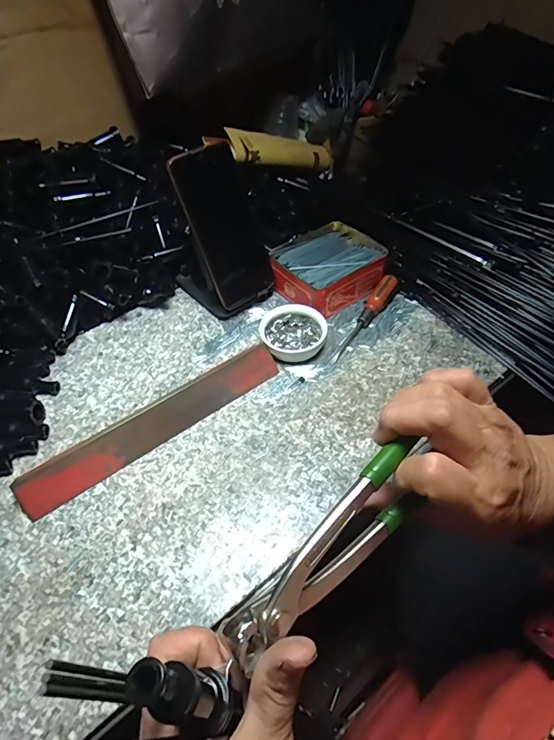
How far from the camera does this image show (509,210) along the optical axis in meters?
0.539

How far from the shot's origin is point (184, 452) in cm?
40.1

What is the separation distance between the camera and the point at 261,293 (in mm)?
528

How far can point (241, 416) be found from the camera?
1.398ft

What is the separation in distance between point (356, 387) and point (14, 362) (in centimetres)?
36.5

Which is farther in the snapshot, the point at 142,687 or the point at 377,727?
the point at 377,727

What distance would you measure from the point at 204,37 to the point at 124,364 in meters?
0.421

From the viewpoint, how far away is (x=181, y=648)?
0.645 feet

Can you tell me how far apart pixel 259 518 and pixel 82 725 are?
0.170 metres

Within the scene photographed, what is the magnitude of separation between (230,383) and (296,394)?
2.68 inches

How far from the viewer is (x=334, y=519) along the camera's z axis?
21.8cm

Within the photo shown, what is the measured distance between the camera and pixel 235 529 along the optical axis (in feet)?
1.150

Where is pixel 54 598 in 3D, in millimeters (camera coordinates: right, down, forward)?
(-165, 170, 321)

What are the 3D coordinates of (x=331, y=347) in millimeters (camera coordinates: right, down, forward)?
(61, -25, 483)

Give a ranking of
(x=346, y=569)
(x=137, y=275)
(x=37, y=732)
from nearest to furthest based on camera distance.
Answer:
(x=346, y=569) → (x=37, y=732) → (x=137, y=275)

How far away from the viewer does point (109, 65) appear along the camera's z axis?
1.920ft

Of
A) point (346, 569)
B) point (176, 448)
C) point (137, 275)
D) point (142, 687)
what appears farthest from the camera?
point (137, 275)

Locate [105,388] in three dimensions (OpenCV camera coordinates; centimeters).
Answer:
(-18.1, 2.0, 45.7)

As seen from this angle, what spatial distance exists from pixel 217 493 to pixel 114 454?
0.101 metres

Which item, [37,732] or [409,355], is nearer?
[37,732]

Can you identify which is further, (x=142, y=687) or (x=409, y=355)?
(x=409, y=355)

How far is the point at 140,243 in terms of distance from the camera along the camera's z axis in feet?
1.787

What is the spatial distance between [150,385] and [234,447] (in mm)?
122
